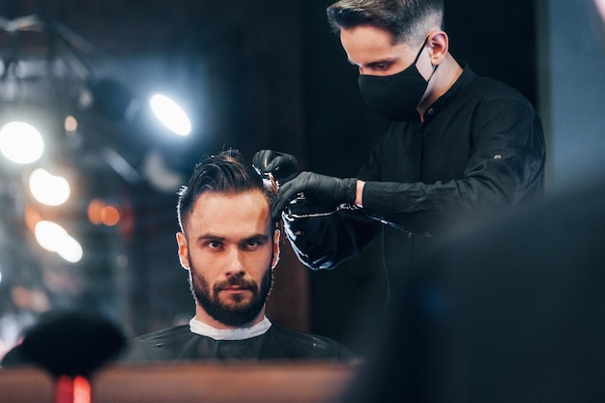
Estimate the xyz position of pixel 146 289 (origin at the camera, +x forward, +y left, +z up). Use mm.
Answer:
(6582, 1289, -726)

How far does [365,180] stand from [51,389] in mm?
1227

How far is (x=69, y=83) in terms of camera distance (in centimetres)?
467

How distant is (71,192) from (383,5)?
4.60 m

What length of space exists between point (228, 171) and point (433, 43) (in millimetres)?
684

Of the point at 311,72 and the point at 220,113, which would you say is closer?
the point at 311,72

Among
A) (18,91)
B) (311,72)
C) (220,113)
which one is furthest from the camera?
(18,91)

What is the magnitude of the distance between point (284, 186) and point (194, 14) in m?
2.73

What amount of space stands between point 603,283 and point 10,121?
15.8ft

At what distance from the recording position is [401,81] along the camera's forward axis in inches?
84.6

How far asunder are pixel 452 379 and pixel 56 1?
14.6 ft

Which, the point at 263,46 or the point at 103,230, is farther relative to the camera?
the point at 103,230

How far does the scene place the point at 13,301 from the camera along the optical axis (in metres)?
6.64

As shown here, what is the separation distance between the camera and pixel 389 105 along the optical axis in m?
2.17

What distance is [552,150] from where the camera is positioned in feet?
7.39

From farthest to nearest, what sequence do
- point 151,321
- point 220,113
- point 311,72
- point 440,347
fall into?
point 151,321, point 220,113, point 311,72, point 440,347

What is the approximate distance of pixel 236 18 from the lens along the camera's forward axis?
457cm

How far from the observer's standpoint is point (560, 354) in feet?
1.18

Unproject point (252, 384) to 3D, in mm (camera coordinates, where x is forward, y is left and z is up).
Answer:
(1194, 75, -274)

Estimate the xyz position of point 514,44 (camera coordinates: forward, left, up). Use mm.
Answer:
(2492, -663, 489)

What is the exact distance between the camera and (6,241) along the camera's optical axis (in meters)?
7.16

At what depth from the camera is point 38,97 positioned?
4820mm

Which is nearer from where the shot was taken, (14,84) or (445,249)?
(445,249)
